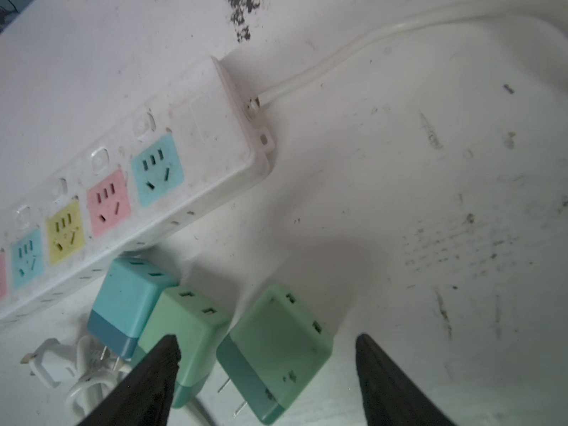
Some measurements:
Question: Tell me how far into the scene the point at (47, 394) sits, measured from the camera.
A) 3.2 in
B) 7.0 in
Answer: B) 7.0 in

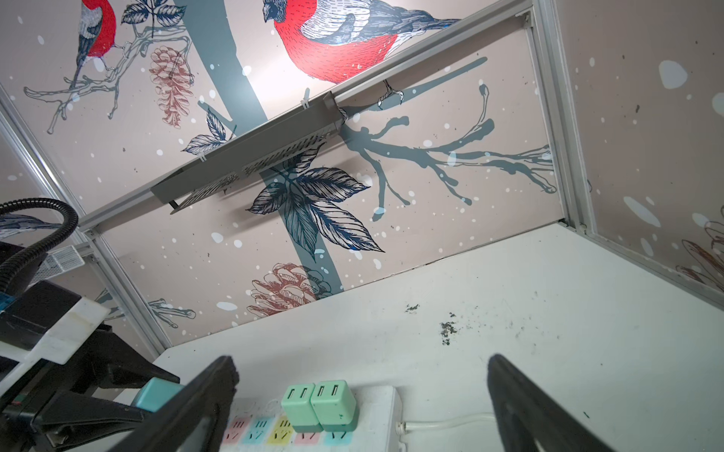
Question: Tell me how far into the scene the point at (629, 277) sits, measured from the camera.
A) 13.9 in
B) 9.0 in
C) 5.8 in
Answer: A) 13.9 in

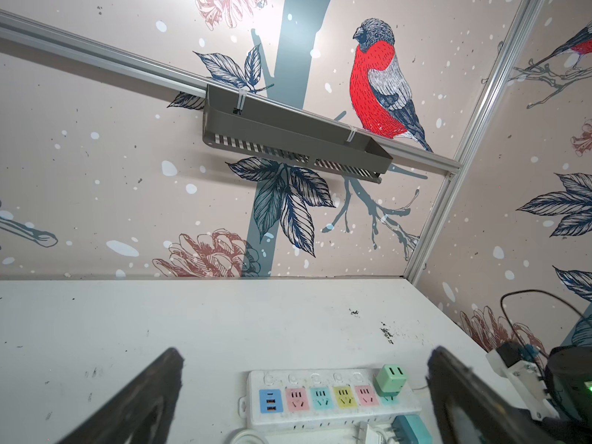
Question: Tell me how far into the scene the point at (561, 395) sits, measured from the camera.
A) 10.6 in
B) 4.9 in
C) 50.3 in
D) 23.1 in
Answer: A) 10.6 in

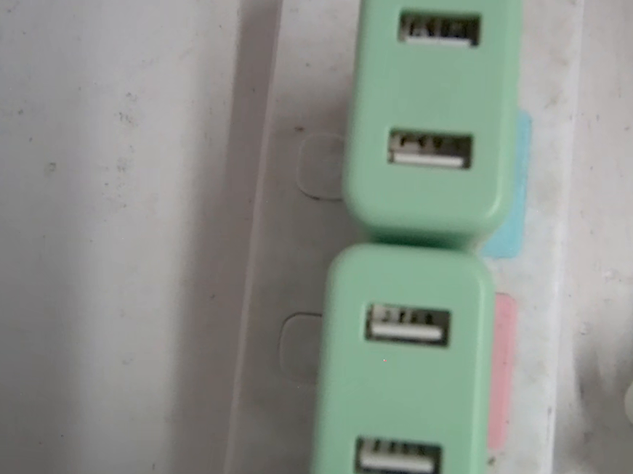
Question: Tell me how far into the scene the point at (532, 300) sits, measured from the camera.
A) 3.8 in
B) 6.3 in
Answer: A) 3.8 in

